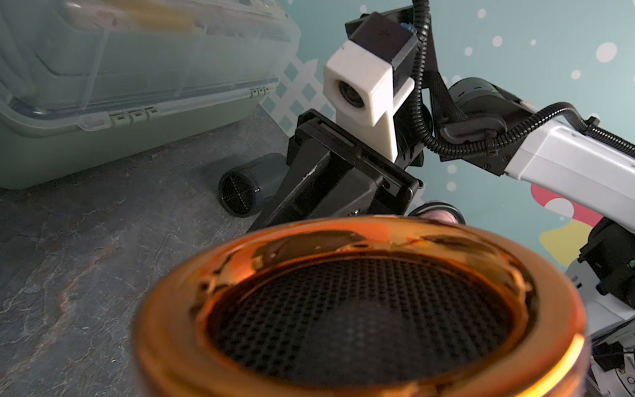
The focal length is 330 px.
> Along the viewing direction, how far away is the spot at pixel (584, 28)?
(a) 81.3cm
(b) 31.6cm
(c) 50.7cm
(c) 50.7cm
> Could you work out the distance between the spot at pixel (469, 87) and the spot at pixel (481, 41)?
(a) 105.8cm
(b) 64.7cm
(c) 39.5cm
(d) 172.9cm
(c) 39.5cm
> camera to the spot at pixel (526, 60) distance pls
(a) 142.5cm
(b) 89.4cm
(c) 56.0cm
(c) 56.0cm
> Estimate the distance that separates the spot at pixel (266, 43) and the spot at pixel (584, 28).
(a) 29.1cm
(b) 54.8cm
(b) 54.8cm
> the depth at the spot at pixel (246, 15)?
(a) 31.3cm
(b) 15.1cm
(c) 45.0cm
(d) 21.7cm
(c) 45.0cm
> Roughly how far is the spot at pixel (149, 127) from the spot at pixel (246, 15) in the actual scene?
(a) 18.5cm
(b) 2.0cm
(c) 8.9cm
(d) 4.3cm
(a) 18.5cm
